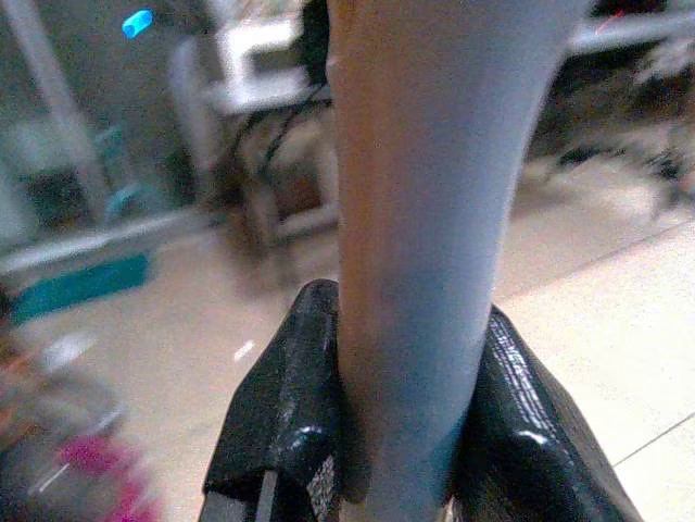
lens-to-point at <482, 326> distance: 6 cm
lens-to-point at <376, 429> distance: 6 cm
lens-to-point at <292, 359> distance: 6 cm
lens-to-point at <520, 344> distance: 7 cm
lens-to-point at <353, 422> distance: 6 cm
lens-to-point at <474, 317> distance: 6 cm
